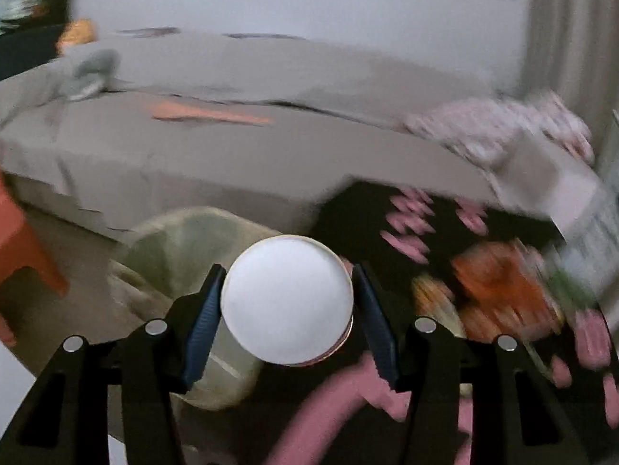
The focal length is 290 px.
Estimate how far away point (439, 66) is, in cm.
107.2
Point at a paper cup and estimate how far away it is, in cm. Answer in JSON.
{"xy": [286, 290], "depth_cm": 10.0}
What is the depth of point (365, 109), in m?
1.08
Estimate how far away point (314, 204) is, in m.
0.63
